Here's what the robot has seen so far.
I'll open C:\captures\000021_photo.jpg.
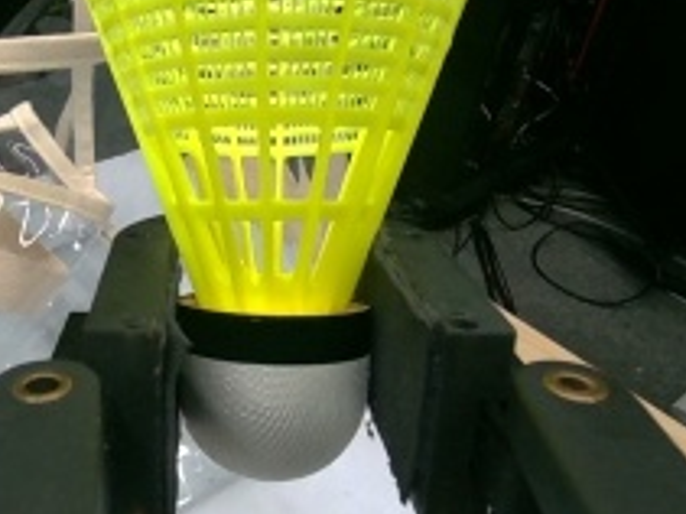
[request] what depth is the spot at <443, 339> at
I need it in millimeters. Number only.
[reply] 75
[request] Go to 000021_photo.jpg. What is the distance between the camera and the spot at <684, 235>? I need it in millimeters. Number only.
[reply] 1740
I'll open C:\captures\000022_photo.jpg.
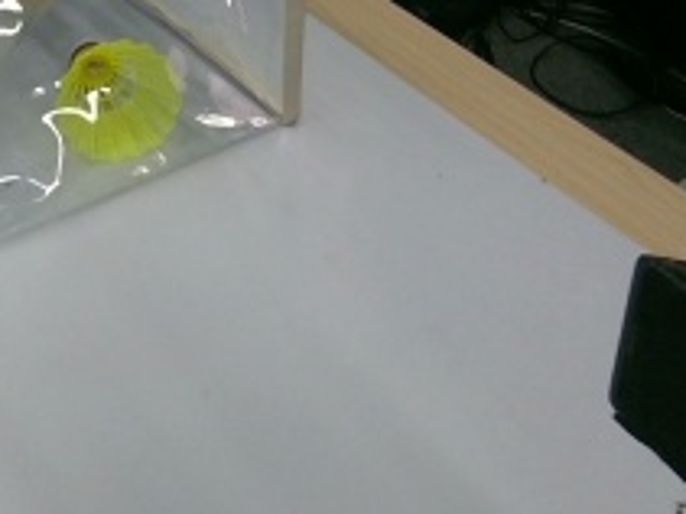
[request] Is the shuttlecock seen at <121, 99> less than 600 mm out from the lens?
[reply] Yep.
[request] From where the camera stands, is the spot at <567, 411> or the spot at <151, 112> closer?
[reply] spot at <567, 411>
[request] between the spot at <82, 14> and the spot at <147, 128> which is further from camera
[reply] spot at <82, 14>
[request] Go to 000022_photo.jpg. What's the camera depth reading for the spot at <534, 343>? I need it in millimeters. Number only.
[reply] 340
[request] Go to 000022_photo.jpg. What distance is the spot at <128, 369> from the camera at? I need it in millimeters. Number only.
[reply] 282
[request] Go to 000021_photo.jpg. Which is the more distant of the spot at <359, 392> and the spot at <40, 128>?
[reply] spot at <40, 128>
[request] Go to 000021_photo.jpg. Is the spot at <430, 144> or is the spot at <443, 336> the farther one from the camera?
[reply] spot at <430, 144>
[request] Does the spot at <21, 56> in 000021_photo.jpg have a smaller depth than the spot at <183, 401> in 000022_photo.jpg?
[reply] Yep.
